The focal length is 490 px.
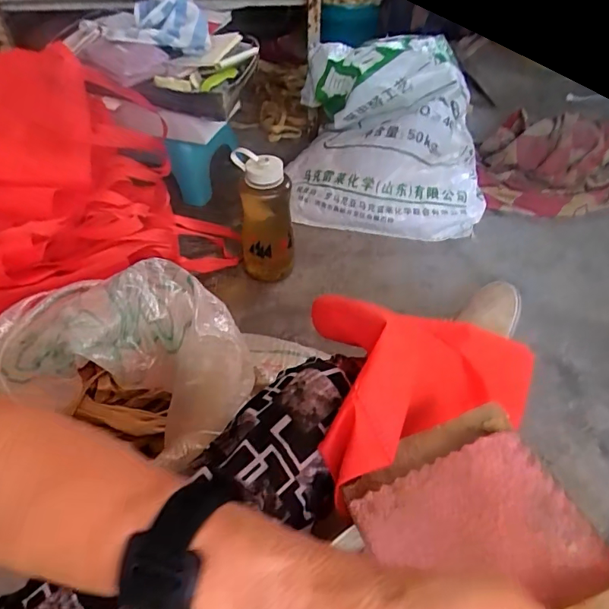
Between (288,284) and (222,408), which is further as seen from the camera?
(288,284)

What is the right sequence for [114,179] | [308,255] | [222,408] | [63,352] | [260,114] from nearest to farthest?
[63,352]
[222,408]
[114,179]
[308,255]
[260,114]

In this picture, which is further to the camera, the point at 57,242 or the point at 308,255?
the point at 308,255

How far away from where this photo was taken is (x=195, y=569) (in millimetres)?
196

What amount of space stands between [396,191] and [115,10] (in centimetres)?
68.6

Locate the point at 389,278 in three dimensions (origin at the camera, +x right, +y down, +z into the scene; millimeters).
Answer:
(171, -53, 980)

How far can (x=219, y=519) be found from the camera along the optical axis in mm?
206

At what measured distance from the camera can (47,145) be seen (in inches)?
37.60

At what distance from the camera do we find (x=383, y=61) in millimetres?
1071

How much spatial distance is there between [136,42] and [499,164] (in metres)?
0.86

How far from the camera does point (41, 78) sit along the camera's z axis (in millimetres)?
898

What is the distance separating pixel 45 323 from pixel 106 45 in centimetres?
69.7

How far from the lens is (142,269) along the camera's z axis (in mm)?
498

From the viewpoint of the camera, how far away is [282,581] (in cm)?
18.0

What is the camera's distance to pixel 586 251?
108.1 cm

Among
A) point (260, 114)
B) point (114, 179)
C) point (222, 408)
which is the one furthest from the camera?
point (260, 114)

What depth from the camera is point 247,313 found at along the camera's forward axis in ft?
3.06

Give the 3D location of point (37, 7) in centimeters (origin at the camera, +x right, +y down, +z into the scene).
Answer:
(-59.6, -66.4, 108.4)

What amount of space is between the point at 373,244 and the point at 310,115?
1.654 feet

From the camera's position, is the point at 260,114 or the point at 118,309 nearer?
the point at 118,309

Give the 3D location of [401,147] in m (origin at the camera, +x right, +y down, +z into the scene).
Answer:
(0.207, -0.335, 1.035)

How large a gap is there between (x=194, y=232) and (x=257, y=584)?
0.91 metres

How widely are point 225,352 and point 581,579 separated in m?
0.36
